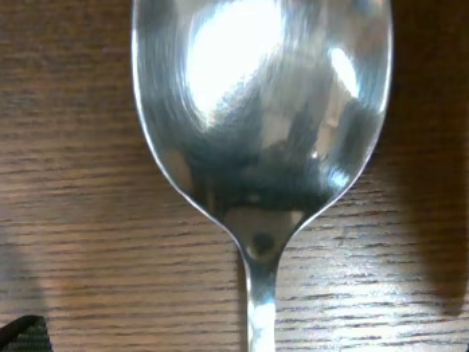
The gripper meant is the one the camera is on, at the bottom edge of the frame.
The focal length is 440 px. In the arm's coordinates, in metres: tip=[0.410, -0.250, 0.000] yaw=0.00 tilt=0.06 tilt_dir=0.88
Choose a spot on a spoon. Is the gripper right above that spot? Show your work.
Spoon: pixel (262, 20)
Spot straight below the gripper: (252, 327)
Gap right in the image ≈ 0.002 m
Gap up in the image ≈ 0.066 m
Image right, in the arm's axes = (cos(yaw), sin(yaw)) = (cos(0.00), sin(0.00)) = (1.000, 0.000)
Image up, in the arm's axes = (-sin(yaw), cos(yaw)) = (0.000, 1.000)
Move = gap right × image right + gap up × image up = 0.002 × (1.000, 0.000) + 0.066 × (0.000, 1.000) = (0.002, 0.066) m
New position = tip + move = (0.410, -0.250) + (0.002, 0.066) = (0.412, -0.184) m
Length of the move = √(0.002² + 0.066²) = 0.066 m
Lined up (within 0.02 m)? 0.066 ≥ 0.02, so no
